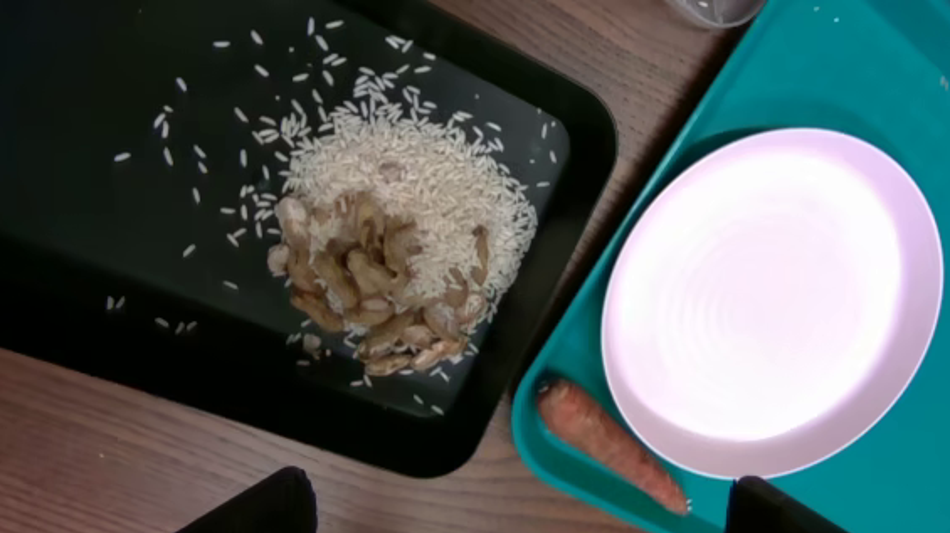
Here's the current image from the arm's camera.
> In the eye-in-hand camera, how far vertically is the teal tray seen at <881, 69> from the gripper's approach line?
a: 6 centimeters down
b: 6 centimeters up
b
> To grab the black tray seen at <93, 221>, do I steer left or right?
a: right
b: left
b
> How far do I shift left or right to line up with the teal tray seen at <881, 69>?
a: 18 centimeters left
b: 18 centimeters right
b
